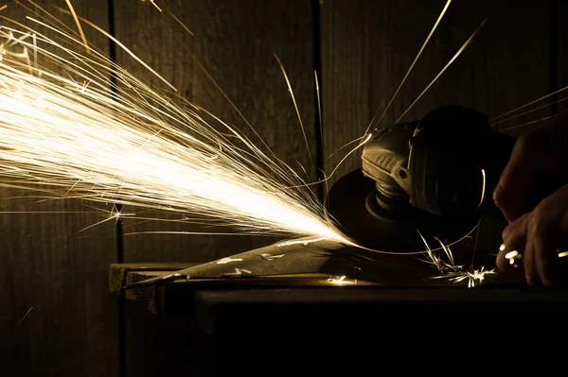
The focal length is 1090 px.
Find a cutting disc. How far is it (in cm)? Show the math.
Location: (384, 222)
Opposite edges: (326, 199), (462, 237)
Size in pixels = sqrt((462 - 326)**2 + (237 - 199)**2) = 141 px
Actual size ~ 12.0 cm
Distance = focal length * actual size / size in pixels = 1090 * 12.0 / 141 = 92.8 cm
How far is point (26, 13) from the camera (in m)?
1.008
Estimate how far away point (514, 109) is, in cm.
105.3
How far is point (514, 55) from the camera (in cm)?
104.2
